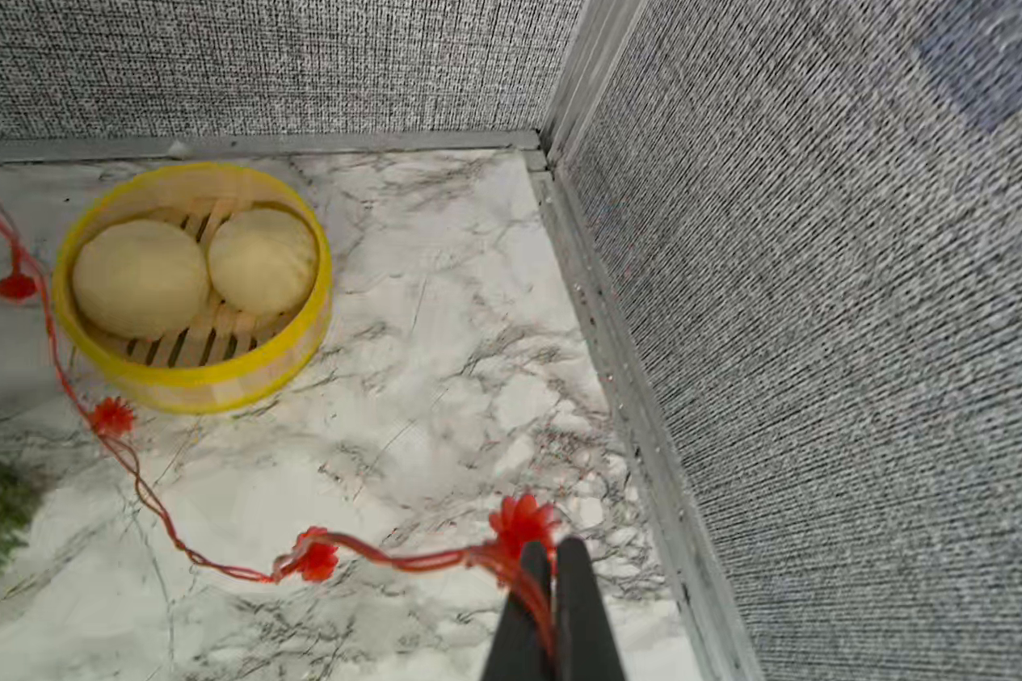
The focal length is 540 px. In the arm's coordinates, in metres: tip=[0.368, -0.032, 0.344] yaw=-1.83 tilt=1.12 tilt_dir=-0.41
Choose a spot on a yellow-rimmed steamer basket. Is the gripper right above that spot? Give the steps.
Yellow-rimmed steamer basket: at (236, 374)
Spot straight below the gripper: (397, 659)
Offset right in the image: about -0.131 m
Offset up in the image: about 0.136 m
Image right, in the arm's axes = (cos(yaw), sin(yaw)) = (cos(-1.83), sin(-1.83)) = (-0.256, -0.967)
Image up, in the arm's axes = (-sin(yaw), cos(yaw)) = (0.967, -0.256)
Move = offset right * image right + offset up * image up = -0.131 * (-0.256, -0.967) + 0.136 * (0.967, -0.256) = (0.165, 0.092) m
Target = tip + move = (0.368, -0.032) + (0.165, 0.092) = (0.533, 0.060) m
Distance to move = sqrt(0.165^2 + 0.092^2) = 0.189 m
Lined up (within 0.02 m)? 0.189 >= 0.02, so no
